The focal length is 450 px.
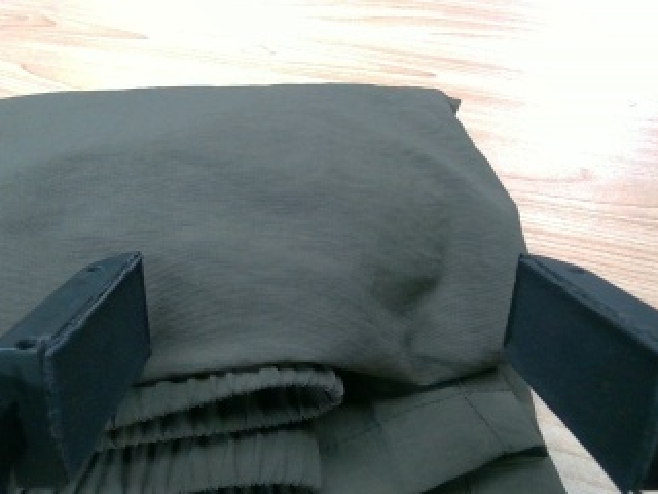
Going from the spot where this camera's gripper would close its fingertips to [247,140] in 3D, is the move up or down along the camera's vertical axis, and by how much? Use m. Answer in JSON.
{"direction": "up", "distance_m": 0.037}

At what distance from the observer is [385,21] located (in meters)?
0.286

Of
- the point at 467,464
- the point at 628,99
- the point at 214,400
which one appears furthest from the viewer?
the point at 628,99

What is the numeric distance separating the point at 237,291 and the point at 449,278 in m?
0.056

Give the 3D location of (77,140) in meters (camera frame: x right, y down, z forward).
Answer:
(-0.065, -0.027, 0.110)

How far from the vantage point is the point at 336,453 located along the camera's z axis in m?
0.116

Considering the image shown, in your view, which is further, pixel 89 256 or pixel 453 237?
pixel 453 237

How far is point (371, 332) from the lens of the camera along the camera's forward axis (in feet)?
0.372

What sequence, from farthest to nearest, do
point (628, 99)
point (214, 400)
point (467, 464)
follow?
point (628, 99) > point (467, 464) > point (214, 400)

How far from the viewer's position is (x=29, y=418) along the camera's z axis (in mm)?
57

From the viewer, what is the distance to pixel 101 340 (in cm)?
6.8

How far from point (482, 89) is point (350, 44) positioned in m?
0.082

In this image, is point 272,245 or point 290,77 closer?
point 272,245

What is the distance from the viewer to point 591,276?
0.083 metres

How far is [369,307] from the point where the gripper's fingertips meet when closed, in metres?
0.015

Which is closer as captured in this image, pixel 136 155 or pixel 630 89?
pixel 136 155

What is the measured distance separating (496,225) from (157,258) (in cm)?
8.7

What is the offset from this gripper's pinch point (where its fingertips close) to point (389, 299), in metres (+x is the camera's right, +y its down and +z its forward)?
(0.017, 0.007, 0.007)

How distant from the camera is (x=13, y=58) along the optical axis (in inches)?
9.95

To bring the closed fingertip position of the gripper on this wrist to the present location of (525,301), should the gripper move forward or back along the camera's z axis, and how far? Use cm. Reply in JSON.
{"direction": "back", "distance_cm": 2.3}

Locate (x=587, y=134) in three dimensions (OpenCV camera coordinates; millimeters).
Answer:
(119, -52, 218)

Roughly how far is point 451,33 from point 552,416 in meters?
0.229

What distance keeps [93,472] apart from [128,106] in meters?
0.105

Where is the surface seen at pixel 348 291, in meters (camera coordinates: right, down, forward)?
(0.005, 0.011, 0.114)

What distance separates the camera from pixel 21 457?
5.8 cm

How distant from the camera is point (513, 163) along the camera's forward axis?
0.670 ft
